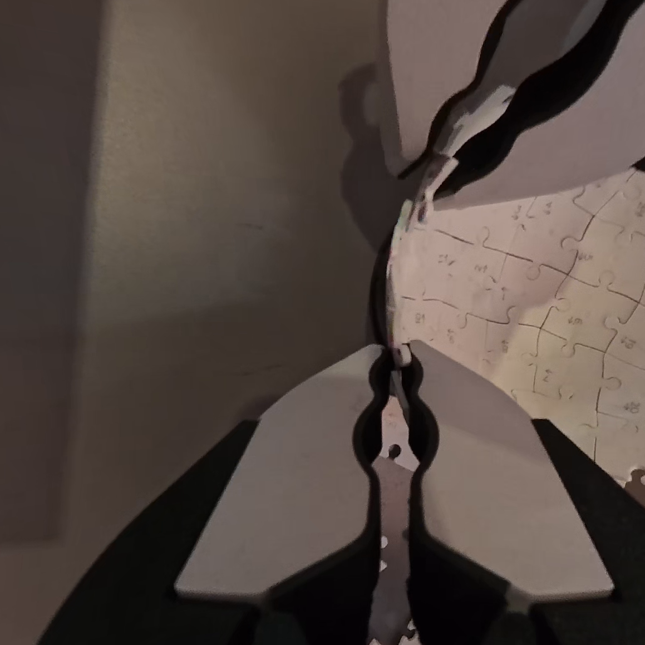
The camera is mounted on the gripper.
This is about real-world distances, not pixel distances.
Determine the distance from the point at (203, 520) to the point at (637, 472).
6.2 inches
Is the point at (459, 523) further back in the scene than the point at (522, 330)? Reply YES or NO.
NO
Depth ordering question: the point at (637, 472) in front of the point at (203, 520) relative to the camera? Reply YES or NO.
NO
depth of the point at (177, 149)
6.3 inches
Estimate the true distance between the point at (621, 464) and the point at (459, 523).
4.7 inches
